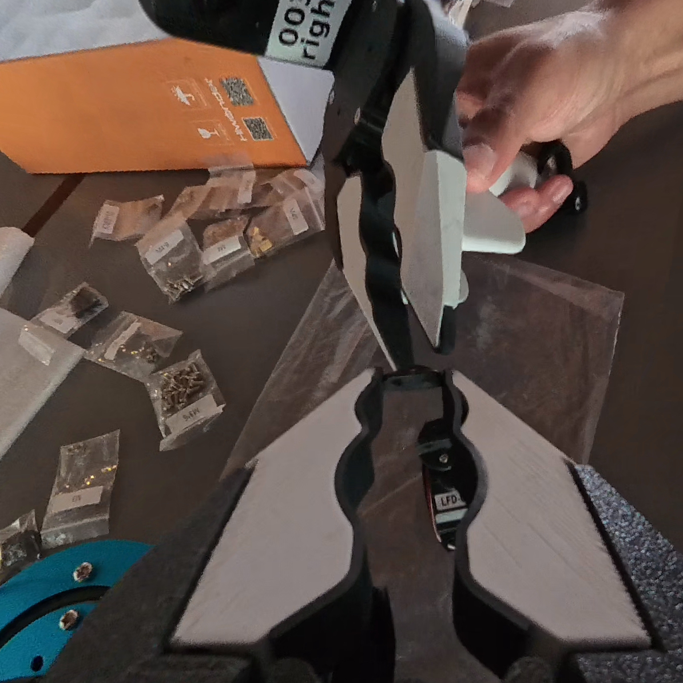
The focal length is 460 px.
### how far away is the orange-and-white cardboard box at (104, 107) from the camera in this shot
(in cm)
38.5 cm.

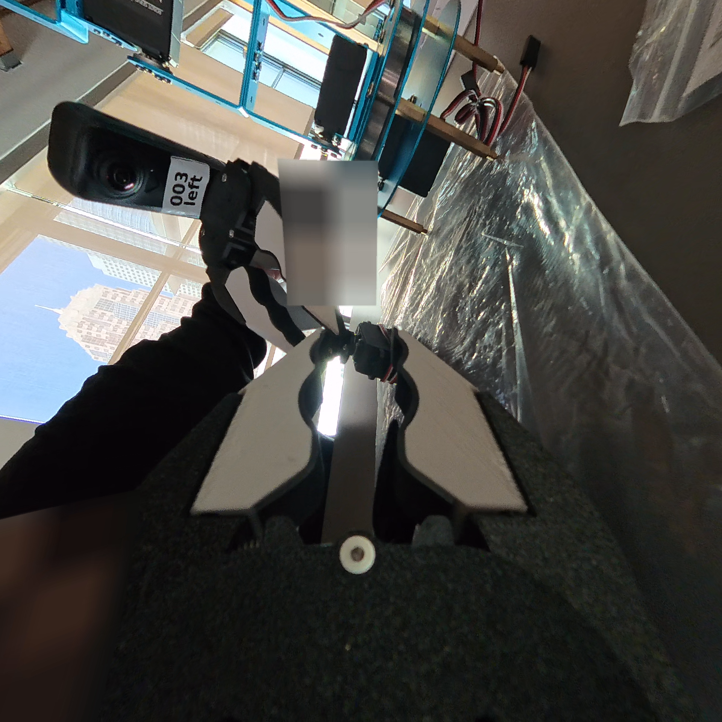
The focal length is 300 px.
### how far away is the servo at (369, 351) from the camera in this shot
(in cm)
17.5 cm.

